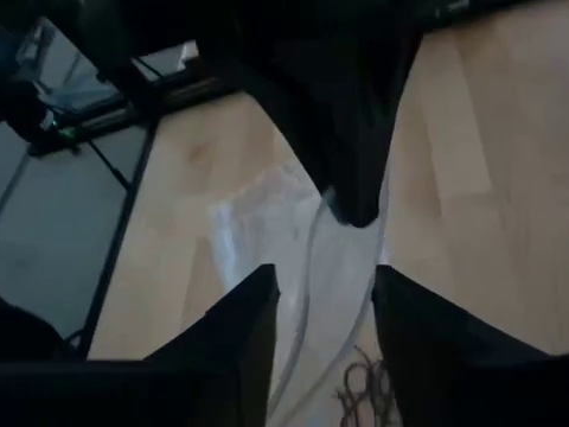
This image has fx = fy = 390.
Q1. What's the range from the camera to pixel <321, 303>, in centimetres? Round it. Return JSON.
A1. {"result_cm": 33}

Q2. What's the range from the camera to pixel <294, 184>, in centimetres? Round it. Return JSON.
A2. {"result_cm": 41}

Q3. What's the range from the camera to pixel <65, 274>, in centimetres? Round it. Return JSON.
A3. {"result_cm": 51}

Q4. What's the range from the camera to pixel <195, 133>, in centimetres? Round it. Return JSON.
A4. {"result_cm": 53}

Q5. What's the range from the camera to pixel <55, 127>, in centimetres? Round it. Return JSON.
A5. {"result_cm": 67}

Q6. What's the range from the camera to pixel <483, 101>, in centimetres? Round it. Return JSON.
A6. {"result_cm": 37}

